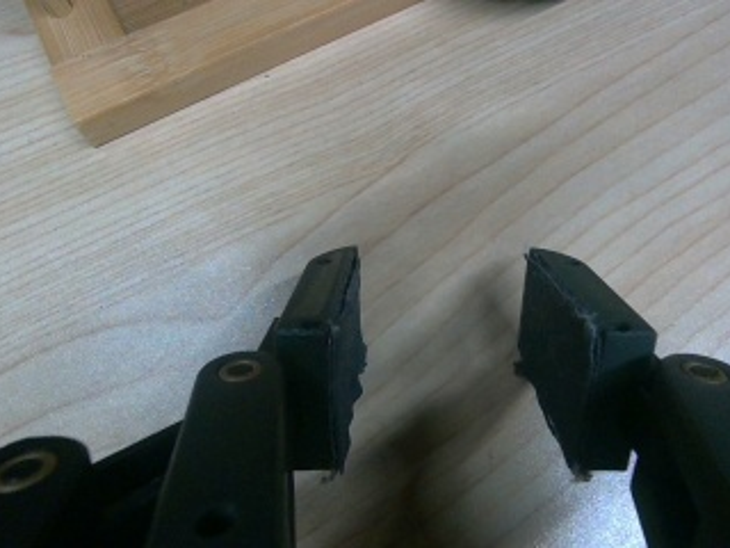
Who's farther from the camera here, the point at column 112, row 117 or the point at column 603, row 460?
point at column 112, row 117
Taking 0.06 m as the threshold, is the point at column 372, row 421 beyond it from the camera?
yes
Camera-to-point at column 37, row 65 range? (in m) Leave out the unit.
0.146
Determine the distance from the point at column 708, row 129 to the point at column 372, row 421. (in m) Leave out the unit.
0.114
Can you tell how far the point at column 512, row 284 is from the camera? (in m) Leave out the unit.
0.113
